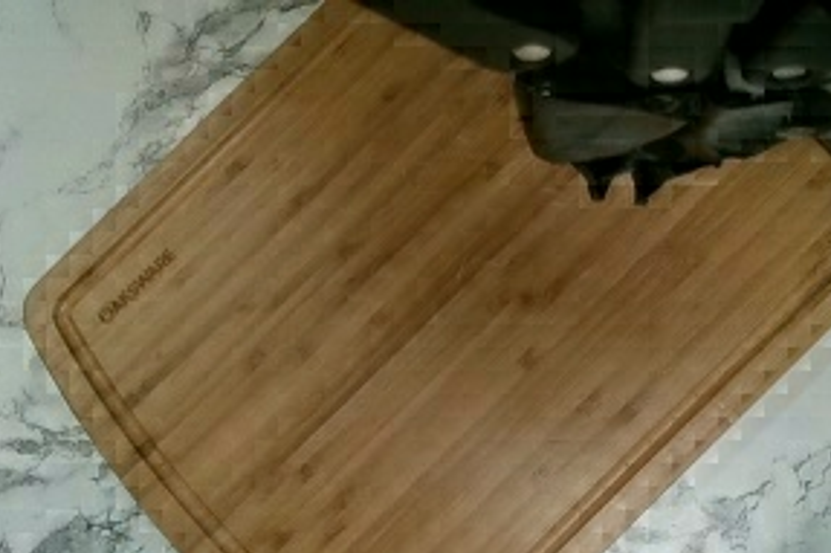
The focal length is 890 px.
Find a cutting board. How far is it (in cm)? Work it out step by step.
Location: (418, 403)
Opposite edges: (238, 90), (650, 502)
Size in pixels = √((650 - 238)² + (502 - 90)²) = 583 px
Physical size ≈ 29.8 cm
Distance = focal length × physical size / size in pixels = 890 × 29.8 / 583 = 45.5 cm
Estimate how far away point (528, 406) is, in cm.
42.4
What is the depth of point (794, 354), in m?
0.414
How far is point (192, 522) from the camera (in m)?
0.436
